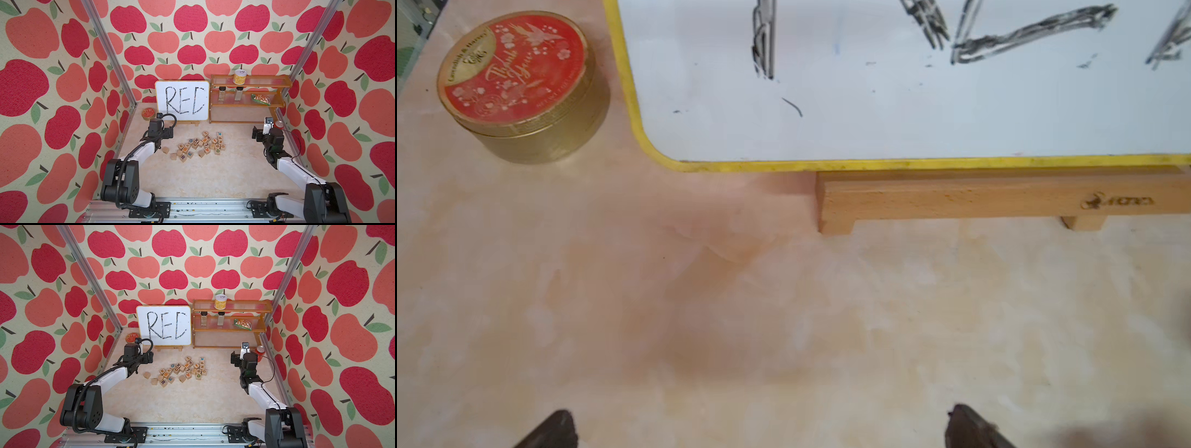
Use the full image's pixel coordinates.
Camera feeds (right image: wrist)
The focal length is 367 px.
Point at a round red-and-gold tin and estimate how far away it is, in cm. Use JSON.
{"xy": [519, 83], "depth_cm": 23.7}
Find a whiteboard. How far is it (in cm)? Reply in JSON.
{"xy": [919, 110], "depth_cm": 17.6}
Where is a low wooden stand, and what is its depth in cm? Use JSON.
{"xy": [1013, 198], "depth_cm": 18.0}
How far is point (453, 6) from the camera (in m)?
0.328
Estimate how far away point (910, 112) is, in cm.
17.7
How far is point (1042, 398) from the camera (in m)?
0.193
